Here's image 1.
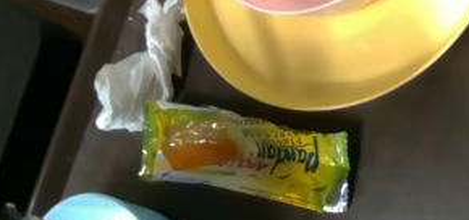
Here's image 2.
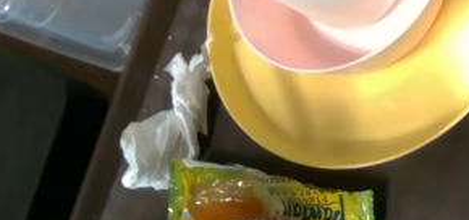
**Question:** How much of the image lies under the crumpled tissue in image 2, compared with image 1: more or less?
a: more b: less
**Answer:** b: less

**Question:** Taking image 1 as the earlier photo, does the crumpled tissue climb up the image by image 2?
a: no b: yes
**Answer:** a: no

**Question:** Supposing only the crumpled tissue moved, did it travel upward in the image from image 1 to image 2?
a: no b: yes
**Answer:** a: no

